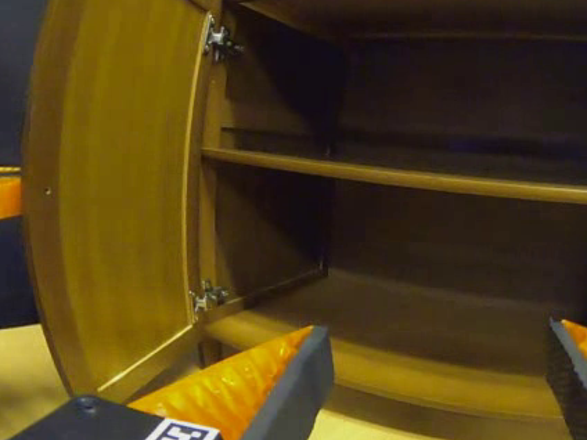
Quick one: the tall wooden shoe cabinet near (460, 79) or the spot at pixel (139, 188), which is farther out from the camera? the tall wooden shoe cabinet near (460, 79)
the depth at the spot at pixel (324, 13)? 54.8cm
What's the distance from my viewpoint to the spot at pixel (97, 291)? 43.8cm
